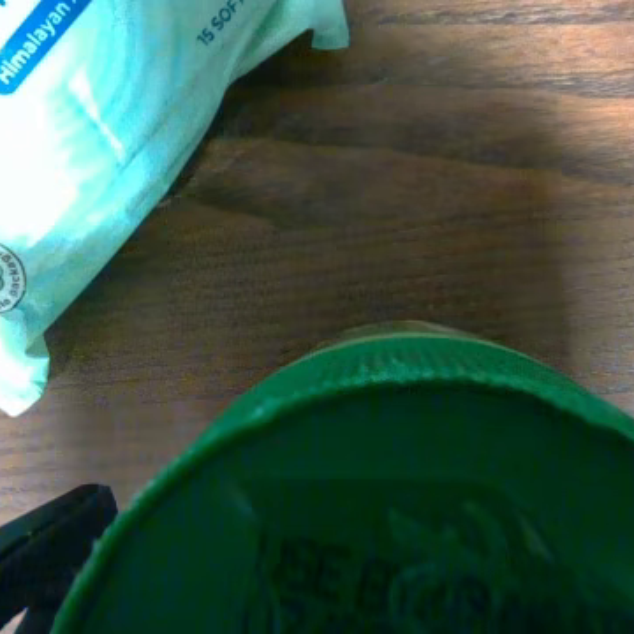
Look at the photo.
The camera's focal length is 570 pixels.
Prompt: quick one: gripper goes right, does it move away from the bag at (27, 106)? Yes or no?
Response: Yes

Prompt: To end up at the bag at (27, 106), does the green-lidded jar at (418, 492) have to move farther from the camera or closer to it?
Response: Farther

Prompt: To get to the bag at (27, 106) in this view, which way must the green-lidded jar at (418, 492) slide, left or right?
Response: Left

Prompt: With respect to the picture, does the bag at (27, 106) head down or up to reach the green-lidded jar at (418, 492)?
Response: Down

